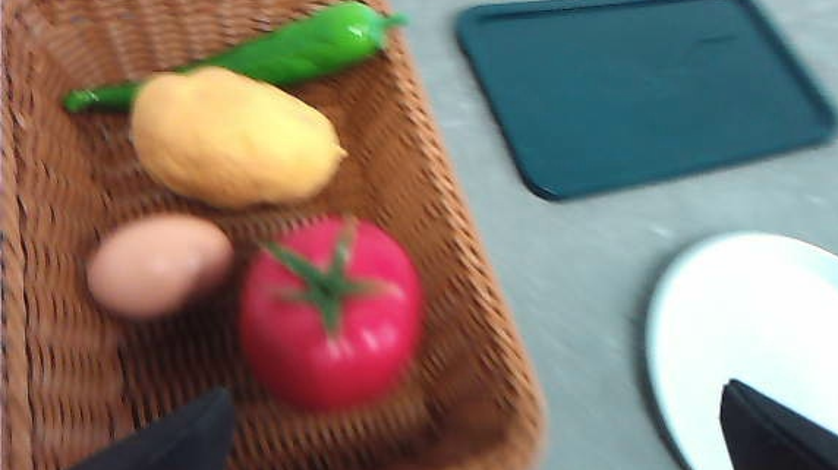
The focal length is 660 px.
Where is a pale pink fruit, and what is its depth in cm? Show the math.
Pixel: (160, 262)
Opposite edges: (133, 221), (182, 305)
Size in the image = sqrt((182 - 133)^2 + (305 - 221)^2) = 97 px
Physical size ≈ 4.2 cm
Distance = focal length * physical size / size in the image = 660 * 4.2 / 97 = 28.6 cm
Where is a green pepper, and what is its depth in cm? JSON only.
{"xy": [292, 50], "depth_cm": 35.0}
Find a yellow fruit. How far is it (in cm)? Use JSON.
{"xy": [235, 139], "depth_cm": 30.5}
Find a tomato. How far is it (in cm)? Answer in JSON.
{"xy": [333, 315], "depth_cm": 25.9}
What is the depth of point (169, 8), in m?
0.356
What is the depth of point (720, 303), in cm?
39.8
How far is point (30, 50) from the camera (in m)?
0.324
